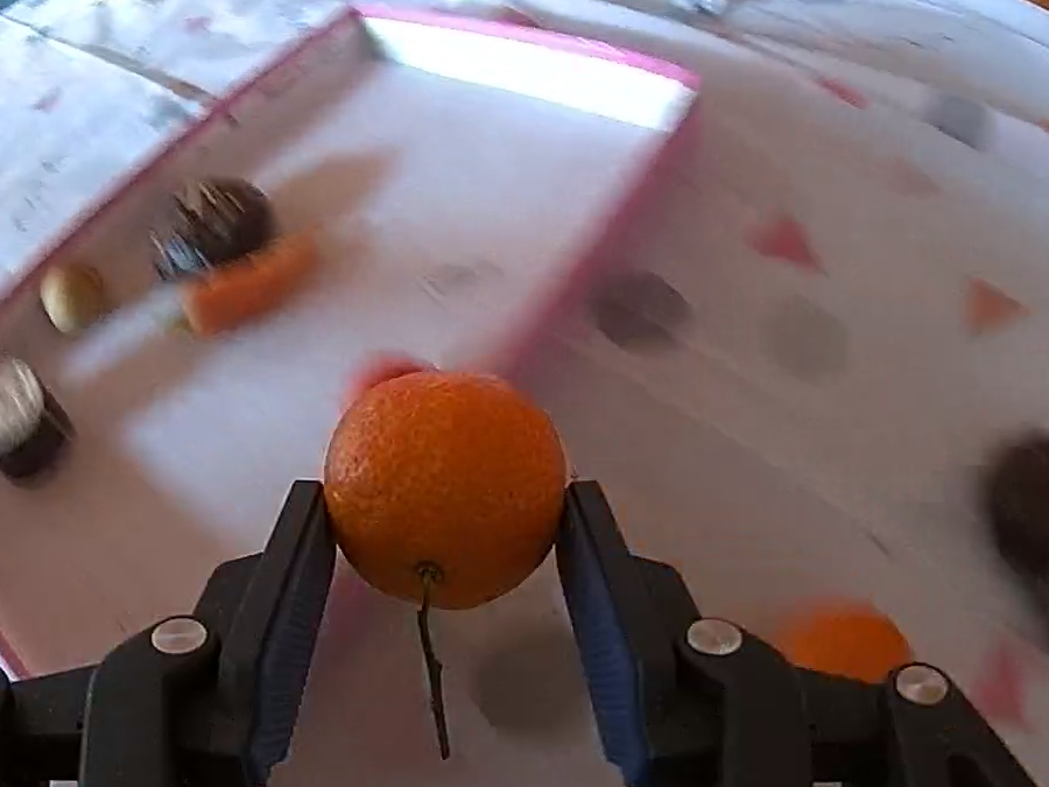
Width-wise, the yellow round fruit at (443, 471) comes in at 3.8 cm.
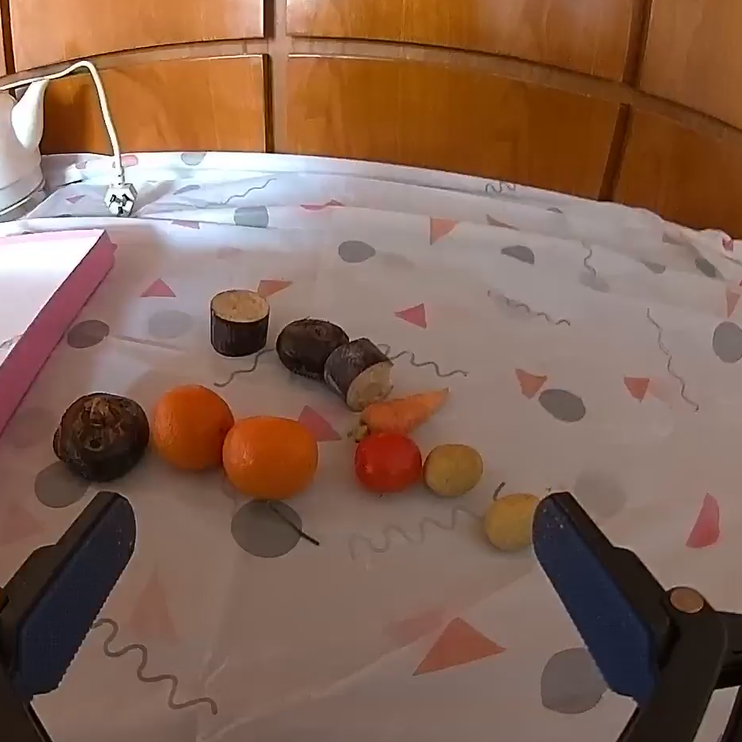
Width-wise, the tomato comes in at 3.0 cm.
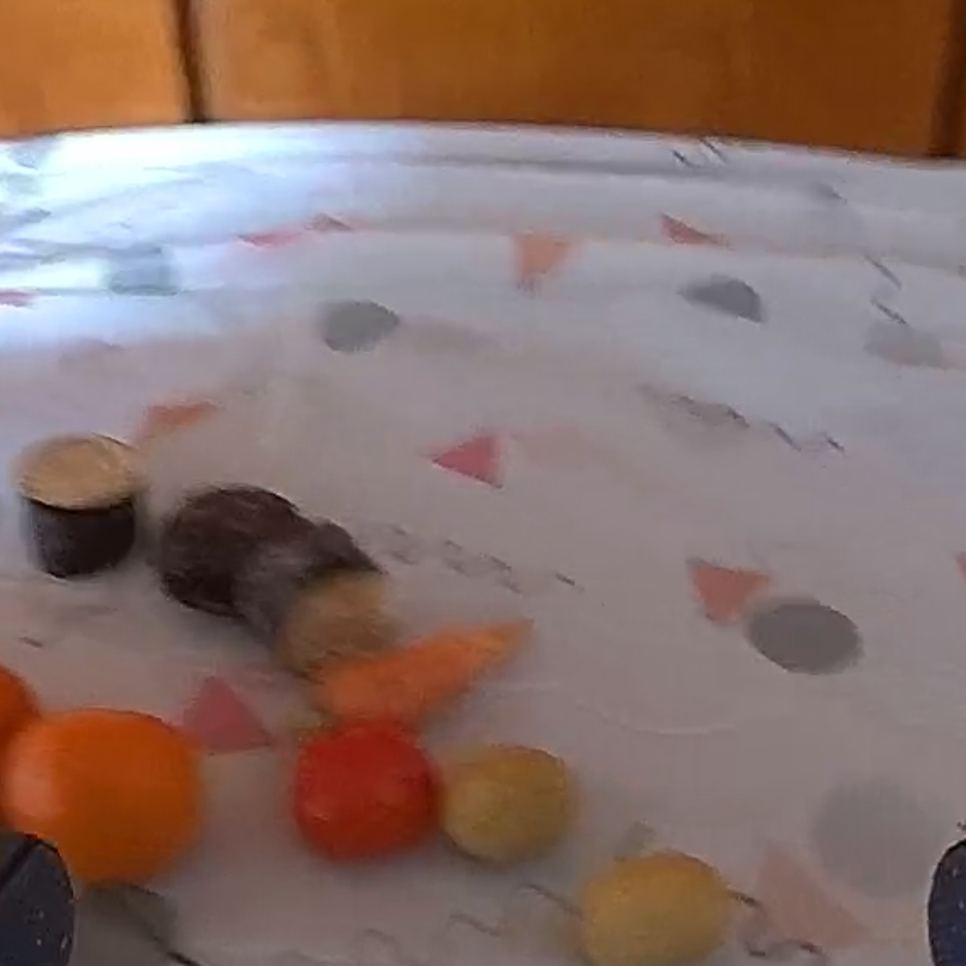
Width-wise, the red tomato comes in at 3.0 cm.
